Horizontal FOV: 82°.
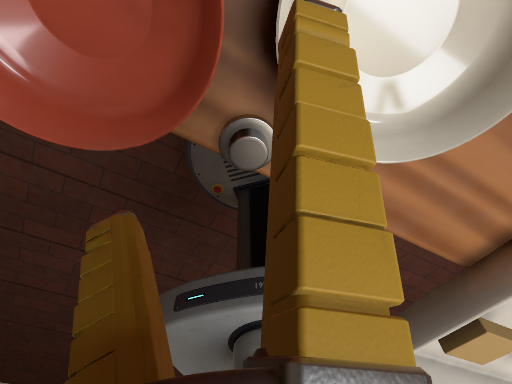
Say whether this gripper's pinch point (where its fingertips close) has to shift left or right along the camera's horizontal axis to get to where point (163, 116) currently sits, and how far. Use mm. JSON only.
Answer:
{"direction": "left", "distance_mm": 68}

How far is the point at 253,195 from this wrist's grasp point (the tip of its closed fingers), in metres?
0.994

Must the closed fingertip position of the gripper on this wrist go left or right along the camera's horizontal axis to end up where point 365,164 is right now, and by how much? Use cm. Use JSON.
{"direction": "right", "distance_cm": 2.3}

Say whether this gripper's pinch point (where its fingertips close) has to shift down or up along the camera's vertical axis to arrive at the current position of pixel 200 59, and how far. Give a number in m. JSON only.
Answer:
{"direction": "up", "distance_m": 0.091}

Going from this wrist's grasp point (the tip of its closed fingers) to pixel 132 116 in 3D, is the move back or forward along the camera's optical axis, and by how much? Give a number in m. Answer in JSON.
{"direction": "forward", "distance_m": 0.093}

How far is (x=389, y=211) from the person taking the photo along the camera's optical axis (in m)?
0.343

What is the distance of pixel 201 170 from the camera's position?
3.748ft

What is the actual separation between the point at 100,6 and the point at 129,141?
9.4 centimetres

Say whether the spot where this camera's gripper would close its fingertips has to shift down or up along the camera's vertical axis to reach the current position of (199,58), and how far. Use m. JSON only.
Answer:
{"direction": "up", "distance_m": 0.093}

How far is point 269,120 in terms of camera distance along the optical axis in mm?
269

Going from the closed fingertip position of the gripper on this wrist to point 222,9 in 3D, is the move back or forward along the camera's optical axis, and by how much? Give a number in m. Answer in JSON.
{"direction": "forward", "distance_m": 0.027}

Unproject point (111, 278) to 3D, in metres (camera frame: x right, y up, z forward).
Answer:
(-0.052, -0.031, 0.107)

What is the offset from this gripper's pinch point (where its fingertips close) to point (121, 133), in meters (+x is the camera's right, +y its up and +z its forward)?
(-0.102, 0.044, 0.085)

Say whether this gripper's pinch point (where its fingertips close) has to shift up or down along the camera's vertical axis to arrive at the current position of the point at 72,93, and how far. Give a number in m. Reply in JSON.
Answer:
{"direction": "up", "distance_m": 0.076}

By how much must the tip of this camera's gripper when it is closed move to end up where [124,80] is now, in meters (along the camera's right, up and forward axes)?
(-0.102, 0.087, 0.091)

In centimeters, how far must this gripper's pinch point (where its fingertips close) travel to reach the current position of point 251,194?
100.3

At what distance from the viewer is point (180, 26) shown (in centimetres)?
20.9

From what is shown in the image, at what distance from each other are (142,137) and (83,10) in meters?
0.096

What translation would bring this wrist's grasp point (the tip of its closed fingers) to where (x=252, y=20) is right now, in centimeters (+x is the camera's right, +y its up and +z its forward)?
(-0.1, 12.7, 7.9)

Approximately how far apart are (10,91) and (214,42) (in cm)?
15.5
